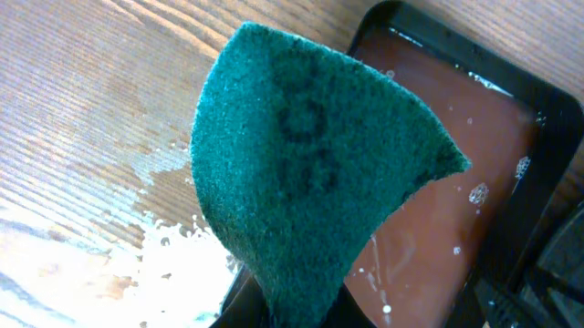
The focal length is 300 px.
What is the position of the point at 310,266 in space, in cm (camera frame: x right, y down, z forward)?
(0.3, 2.2, 6.4)

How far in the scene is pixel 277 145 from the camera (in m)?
0.065

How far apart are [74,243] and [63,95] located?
12.1 centimetres

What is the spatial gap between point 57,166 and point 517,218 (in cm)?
37.6

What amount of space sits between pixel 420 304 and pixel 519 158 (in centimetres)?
15.5

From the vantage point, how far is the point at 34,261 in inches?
9.48

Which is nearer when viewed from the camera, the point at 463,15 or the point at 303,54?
the point at 303,54

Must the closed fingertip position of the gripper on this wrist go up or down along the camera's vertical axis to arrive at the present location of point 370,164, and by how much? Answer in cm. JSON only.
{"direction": "up", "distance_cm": 3.4}

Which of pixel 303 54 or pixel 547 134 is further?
pixel 547 134

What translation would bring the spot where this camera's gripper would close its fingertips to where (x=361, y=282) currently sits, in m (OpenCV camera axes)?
(0.059, 0.069, 0.160)

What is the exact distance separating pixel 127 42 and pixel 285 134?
0.767ft

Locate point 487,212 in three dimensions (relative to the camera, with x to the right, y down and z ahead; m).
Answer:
(0.169, 0.042, 0.258)

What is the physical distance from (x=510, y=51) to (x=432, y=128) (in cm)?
26.1

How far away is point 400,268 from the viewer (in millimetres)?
257

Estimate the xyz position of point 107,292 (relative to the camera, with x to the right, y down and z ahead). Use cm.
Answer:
(-15.7, 10.8, 24.6)

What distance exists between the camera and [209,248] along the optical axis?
0.249 meters

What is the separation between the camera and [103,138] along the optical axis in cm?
23.8

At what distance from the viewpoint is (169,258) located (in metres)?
0.247

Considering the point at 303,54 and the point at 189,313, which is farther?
the point at 189,313

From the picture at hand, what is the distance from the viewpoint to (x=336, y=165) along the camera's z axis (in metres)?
0.065

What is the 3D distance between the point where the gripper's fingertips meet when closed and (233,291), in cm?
17.9

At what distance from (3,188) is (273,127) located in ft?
0.940

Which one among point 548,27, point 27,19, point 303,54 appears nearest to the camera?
point 303,54

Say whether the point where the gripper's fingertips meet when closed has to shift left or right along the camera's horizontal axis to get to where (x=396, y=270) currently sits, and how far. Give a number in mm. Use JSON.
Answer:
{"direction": "right", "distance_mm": 90}

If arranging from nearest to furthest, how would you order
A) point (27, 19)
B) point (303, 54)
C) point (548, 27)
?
point (303, 54)
point (27, 19)
point (548, 27)

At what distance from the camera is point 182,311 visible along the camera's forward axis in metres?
0.250

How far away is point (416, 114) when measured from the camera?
6.7 centimetres
